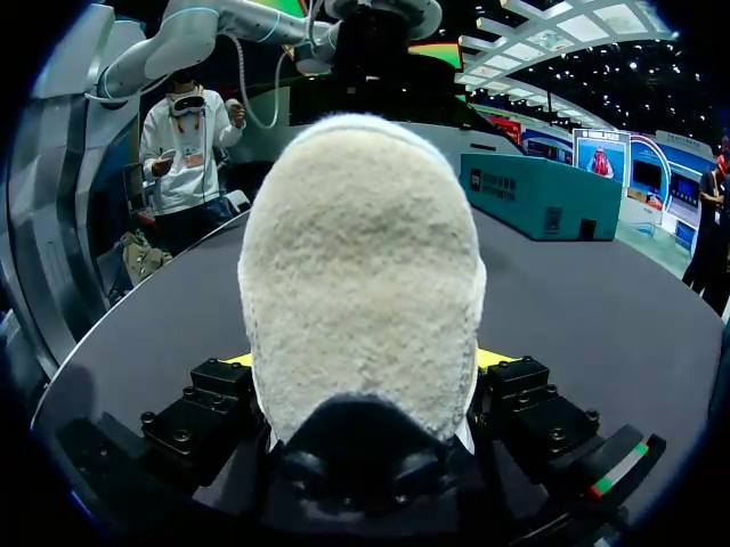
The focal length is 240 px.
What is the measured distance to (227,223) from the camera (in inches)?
20.21

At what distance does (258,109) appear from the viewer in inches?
82.87

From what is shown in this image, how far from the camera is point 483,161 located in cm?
49.1

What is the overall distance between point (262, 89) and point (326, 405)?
10.136 ft

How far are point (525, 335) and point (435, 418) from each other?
0.139 m

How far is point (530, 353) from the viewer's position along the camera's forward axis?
131mm

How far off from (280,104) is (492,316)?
2.859 m

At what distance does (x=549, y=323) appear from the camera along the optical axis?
0.157 metres

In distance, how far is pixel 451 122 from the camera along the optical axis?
2.290 meters

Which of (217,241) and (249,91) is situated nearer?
(217,241)

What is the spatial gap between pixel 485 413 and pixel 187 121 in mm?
1301

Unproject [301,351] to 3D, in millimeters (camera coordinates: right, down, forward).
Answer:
(-16, 21, 52)

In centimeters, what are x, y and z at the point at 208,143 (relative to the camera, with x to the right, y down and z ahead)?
(-77.9, -57.4, 86.4)

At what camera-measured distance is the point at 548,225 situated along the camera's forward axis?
32.6 centimetres

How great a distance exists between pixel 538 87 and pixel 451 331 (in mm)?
7161

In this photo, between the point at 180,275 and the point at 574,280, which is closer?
the point at 574,280

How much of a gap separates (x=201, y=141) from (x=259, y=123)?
1691mm

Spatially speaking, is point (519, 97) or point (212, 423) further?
point (519, 97)

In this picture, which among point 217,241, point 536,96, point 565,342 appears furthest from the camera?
point 536,96

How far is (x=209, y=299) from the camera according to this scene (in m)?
0.208

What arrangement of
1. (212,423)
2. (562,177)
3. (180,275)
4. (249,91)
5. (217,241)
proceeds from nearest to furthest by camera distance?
(212,423) → (180,275) → (562,177) → (217,241) → (249,91)

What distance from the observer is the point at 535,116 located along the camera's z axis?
3.978 meters

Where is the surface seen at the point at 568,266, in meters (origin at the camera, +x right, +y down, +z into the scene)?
(0.271, 0.005, 0.249)
